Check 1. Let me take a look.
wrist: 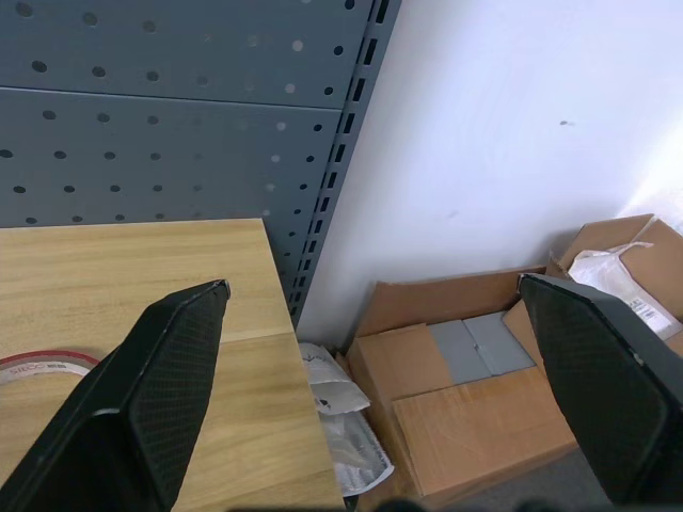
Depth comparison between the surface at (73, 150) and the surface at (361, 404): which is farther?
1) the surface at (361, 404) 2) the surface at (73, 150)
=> 1)
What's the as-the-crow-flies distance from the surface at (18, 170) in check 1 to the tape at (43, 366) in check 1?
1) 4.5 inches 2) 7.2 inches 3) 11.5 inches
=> 1)
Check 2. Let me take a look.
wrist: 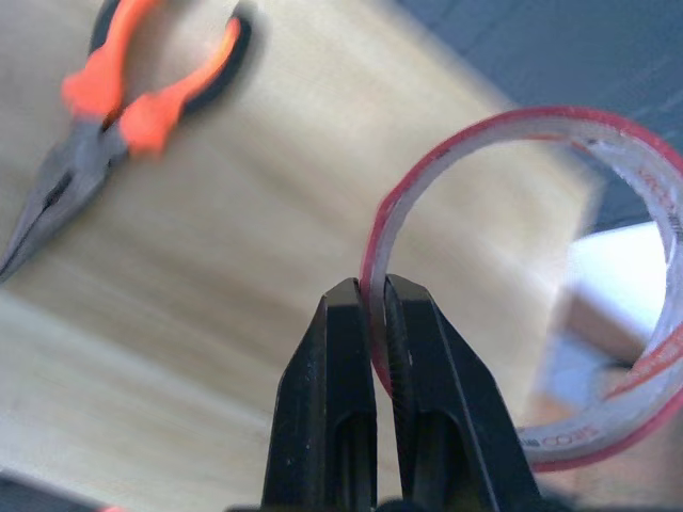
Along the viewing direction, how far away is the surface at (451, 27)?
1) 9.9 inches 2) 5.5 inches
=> 1)
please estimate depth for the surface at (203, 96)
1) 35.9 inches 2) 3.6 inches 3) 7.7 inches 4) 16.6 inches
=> 3)
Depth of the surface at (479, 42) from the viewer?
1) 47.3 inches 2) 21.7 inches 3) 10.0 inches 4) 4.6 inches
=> 3)
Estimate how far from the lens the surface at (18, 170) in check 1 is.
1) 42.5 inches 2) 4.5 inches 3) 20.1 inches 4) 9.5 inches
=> 4)
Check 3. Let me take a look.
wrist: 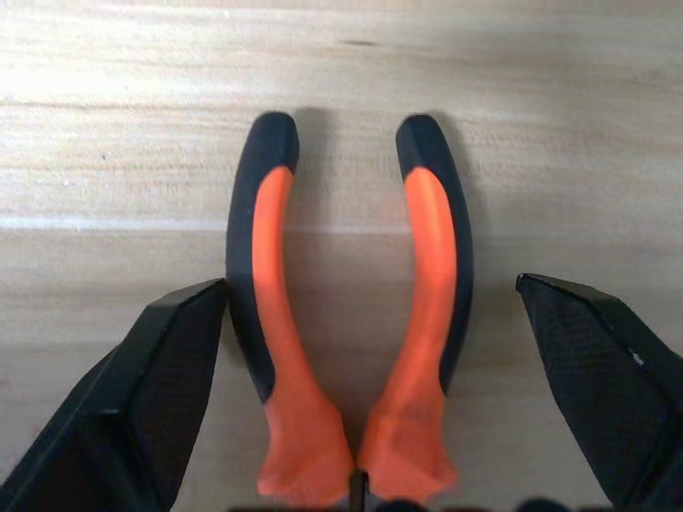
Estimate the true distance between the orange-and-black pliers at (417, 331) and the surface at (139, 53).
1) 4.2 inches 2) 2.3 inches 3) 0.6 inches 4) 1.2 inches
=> 1)
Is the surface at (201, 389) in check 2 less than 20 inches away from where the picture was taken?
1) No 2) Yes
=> 2)
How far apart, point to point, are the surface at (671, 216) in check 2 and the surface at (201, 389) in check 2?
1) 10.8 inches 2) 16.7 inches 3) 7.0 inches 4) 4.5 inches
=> 3)
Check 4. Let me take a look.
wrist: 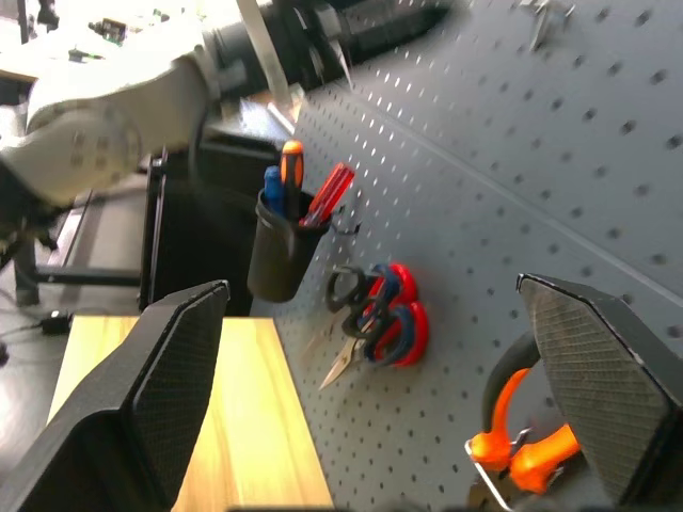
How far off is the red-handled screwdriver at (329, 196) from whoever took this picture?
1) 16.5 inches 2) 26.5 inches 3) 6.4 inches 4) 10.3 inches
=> 1)
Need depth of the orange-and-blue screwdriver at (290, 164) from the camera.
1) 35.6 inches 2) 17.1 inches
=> 2)
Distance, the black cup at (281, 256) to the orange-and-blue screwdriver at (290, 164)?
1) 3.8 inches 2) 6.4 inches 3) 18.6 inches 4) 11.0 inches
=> 1)
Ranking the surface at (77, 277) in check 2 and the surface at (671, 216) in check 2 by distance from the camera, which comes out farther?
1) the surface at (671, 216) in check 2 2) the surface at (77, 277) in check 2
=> 2)
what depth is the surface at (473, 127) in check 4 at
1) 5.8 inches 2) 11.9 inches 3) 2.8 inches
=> 2)
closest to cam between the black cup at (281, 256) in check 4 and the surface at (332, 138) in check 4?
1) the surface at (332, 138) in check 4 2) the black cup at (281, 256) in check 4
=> 2)
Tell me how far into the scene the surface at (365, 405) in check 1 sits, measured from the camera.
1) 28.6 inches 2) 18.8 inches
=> 1)
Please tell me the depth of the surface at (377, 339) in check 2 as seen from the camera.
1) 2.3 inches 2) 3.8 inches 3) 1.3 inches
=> 2)
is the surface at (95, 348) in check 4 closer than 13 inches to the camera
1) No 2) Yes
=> 1)
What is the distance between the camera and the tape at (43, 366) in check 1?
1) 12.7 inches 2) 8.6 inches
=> 2)
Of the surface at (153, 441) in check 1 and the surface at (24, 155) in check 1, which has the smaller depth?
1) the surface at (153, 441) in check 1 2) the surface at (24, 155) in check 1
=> 1)
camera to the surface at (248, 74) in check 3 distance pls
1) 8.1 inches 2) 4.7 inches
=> 2)
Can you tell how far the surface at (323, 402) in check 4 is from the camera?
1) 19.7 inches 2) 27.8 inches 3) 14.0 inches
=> 1)
